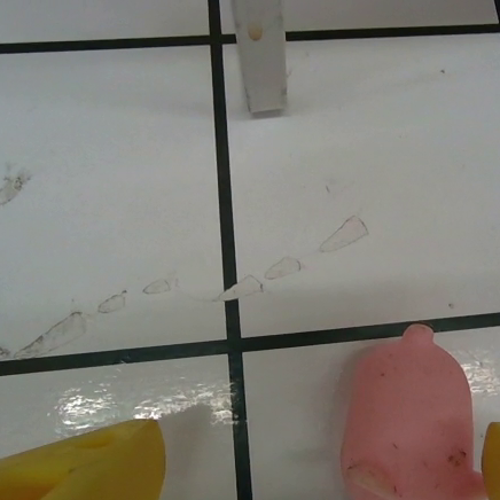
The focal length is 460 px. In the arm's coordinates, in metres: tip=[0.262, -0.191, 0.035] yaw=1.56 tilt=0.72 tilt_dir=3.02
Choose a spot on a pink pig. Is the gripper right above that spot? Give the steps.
Pink pig: at (408, 475)
Where the gripper would land: (312, 431)
Gap right in the picture ≈ 0.019 m
Gap up in the picture ≈ -0.007 m
Picture right, in the arm's axes = (cos(yaw), sin(yaw)) = (cos(1.56), sin(1.56)) = (0.011, 1.000)
Picture up, in the arm's axes = (-sin(yaw), cos(yaw)) = (-1.000, 0.011)
Move = gap right × picture right + gap up × picture up = 0.019 × (0.011, 1.000) + (-0.007) × (-1.000, 0.011) = (0.007, 0.019) m
Target = tip + move = (0.262, -0.191) + (0.007, 0.019) = (0.269, -0.172) m
Distance to move = √(0.007² + 0.019²) = 0.02025 m
Lined up (within 0.02 m)? 0.02025 ≥ 0.02, so no
